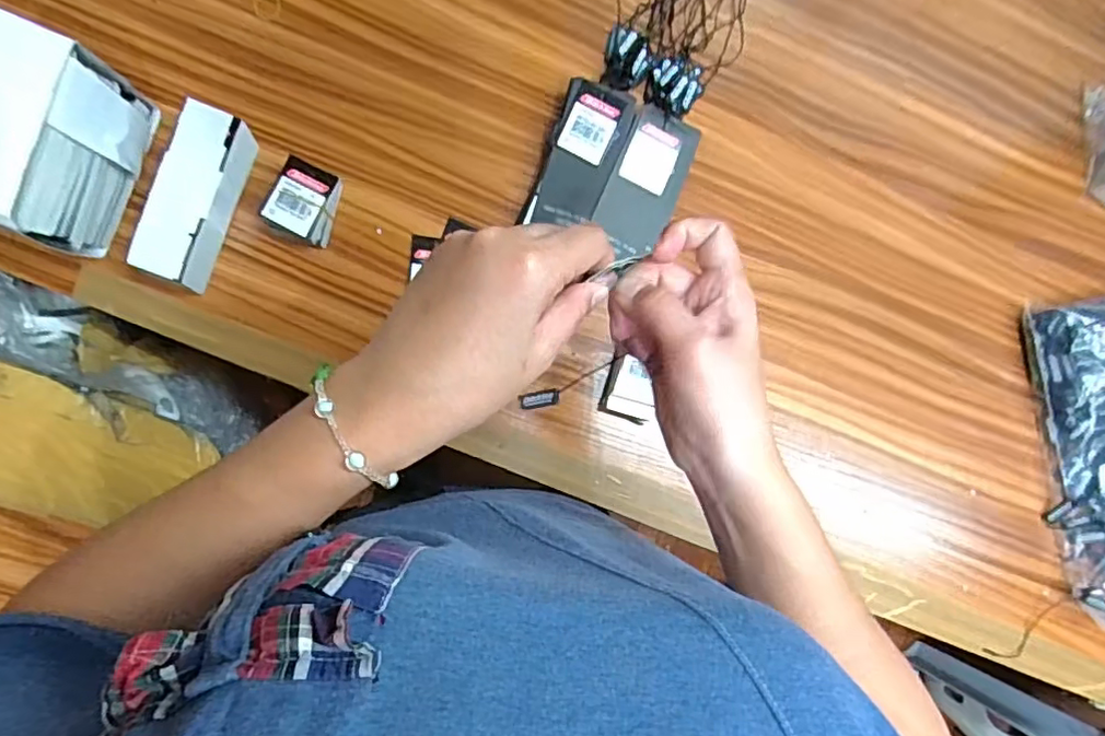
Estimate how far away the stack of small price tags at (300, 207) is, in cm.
47.1
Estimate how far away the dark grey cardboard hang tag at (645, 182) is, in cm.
49.1
